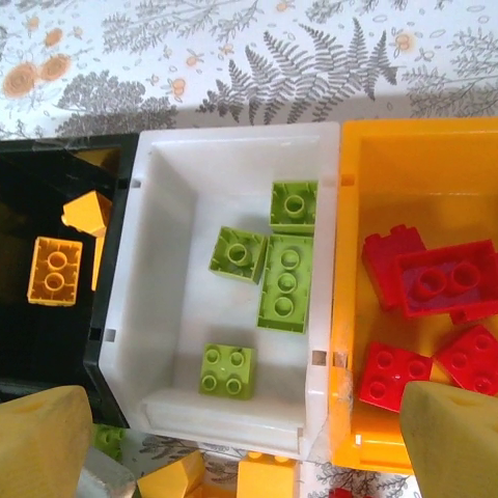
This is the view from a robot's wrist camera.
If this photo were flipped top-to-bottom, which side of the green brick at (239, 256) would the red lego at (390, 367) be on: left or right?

right

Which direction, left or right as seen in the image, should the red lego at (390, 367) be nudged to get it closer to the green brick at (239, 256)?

left

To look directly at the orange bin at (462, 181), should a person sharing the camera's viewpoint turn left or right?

right

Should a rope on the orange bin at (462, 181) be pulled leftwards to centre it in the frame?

yes

